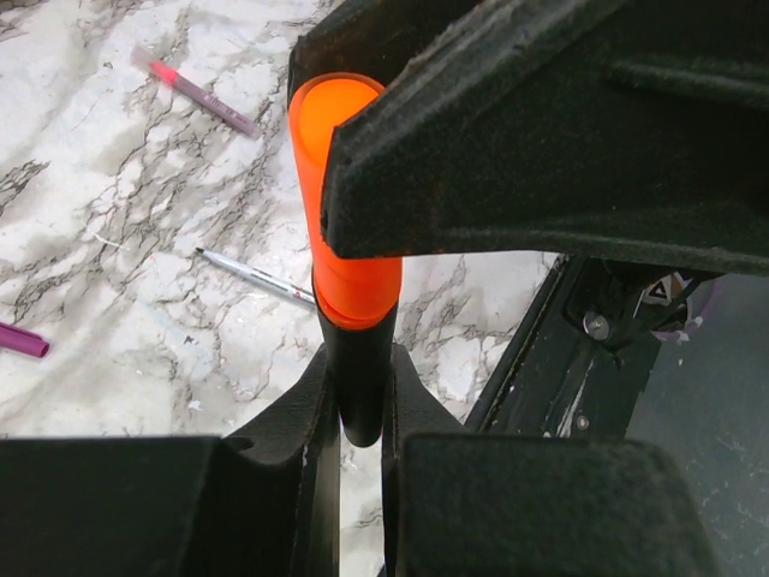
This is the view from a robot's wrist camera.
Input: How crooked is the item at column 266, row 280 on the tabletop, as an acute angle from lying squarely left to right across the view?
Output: 18 degrees
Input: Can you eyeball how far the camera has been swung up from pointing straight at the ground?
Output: 28 degrees
